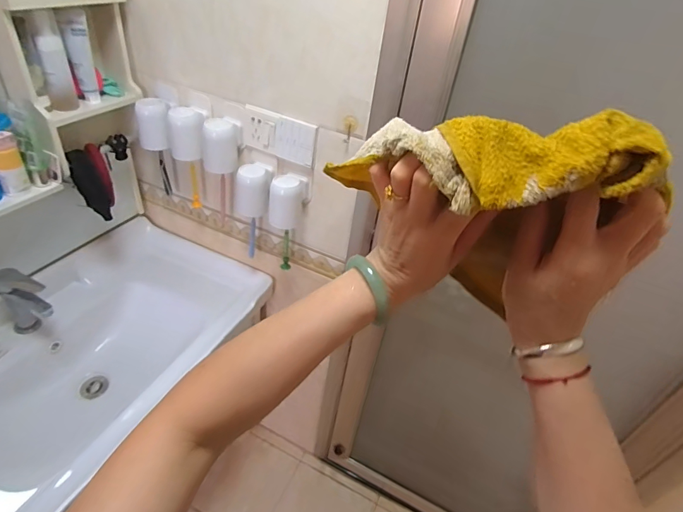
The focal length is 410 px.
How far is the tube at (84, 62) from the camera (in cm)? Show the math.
Opposite edges: (71, 9), (92, 104)
Actual size ≈ 19.8 cm
Size in pixels = √((92 − 71)² + (104 − 9)²) = 97 px
Depth = focal length × actual size / size in pixels = 410 × 19.8 / 97 = 83.7 cm
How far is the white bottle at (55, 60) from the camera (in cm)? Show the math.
Opposite edges: (36, 10), (68, 110)
Actual size ≈ 20.2 cm
Size in pixels = √((68 − 36)² + (110 − 10)²) = 105 px
Depth = focal length × actual size / size in pixels = 410 × 20.2 / 105 = 78.9 cm
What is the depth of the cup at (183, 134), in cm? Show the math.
Opposite edges: (186, 107), (186, 162)
Actual size ≈ 12.4 cm
Size in pixels = 162 − 107 = 55 px
Depth = focal length × actual size / size in pixels = 410 × 12.4 / 55 = 92.4 cm
